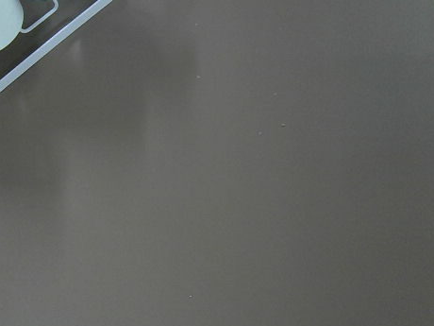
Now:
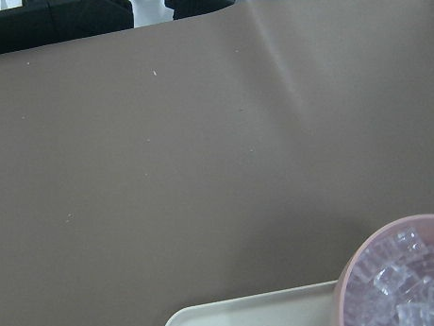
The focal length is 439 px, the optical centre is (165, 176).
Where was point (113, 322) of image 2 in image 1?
[422, 95]
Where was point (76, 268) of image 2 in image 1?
[390, 29]
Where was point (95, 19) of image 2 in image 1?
out of view
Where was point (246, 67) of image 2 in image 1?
out of view
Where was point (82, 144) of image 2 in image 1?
out of view
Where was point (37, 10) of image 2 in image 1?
out of view
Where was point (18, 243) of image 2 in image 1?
out of view
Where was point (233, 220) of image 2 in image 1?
out of view
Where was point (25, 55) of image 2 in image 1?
out of view
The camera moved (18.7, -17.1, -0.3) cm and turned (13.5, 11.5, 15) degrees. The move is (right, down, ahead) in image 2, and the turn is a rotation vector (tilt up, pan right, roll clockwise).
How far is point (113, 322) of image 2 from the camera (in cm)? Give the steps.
Match in image 1: (422, 95)
Lens distortion: small
Without the rotation = (422, 95) rotated by (-13.5, -11.5, -15) degrees = (297, 155)
Parallax in x = 297 − 113 = 184 px
Pixels from centre = 297 − 165 = 132 px
Depth = (focal length × move right − pixels from centre × move ahead) ÷ parallax = (439 × 18.7 − 132 × (-0.3)) ÷ 184 = (8209.3 − (-39.6)) ÷ 184 = 8248.9 ÷ 184 = 44.8 cm
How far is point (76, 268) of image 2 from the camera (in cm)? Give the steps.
Match in image 1: (390, 29)
Lens distortion: small
Without the rotation = (390, 29) rotated by (-13.5, -11.5, -15) degrees = (253, 107)
Parallax in x = 253 − 76 = 177 px
Pixels from centre = 253 − 165 = 88 px
Depth = (focal length × move right − pixels from centre × move ahead) ÷ parallax = (439 × 18.7 − 88 × (-0.3)) ÷ 177 = (8209.3 − (-26.4)) ÷ 177 = 8235.7 ÷ 177 = 46.5 cm
